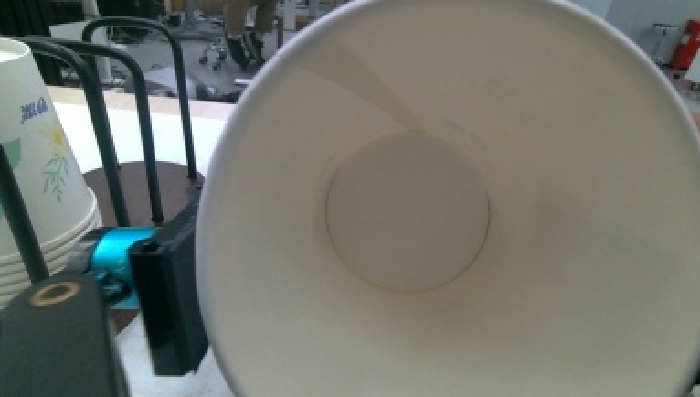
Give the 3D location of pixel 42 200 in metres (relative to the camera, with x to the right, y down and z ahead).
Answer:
(-0.136, 0.001, 0.179)

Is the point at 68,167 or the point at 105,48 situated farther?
the point at 105,48

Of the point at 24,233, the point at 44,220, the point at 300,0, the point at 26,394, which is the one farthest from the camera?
the point at 300,0

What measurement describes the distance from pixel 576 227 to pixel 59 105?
0.582 m

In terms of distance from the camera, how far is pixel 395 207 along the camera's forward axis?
0.097m

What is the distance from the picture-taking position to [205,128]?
0.453 metres

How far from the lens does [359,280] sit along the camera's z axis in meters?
0.099

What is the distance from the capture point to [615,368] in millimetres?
63

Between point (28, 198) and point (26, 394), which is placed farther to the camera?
point (28, 198)

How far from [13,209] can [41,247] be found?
0.033 metres

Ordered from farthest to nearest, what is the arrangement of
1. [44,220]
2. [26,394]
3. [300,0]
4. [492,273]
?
[300,0]
[44,220]
[492,273]
[26,394]

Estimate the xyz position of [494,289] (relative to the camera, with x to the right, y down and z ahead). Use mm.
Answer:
(33, 21, 89)

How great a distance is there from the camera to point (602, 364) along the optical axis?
65mm

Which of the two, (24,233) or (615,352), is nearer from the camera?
(615,352)

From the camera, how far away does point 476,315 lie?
89 millimetres

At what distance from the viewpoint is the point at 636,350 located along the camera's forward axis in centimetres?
6.1

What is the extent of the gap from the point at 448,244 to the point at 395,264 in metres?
0.014

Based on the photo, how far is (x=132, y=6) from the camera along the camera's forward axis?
258.9 cm

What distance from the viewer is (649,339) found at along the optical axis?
0.060 m

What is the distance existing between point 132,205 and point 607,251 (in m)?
0.305

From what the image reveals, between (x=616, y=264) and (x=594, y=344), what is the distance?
0.015m

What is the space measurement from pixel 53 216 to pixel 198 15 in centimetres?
342.3

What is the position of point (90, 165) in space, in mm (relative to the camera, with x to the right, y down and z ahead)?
(-238, -30, 369)
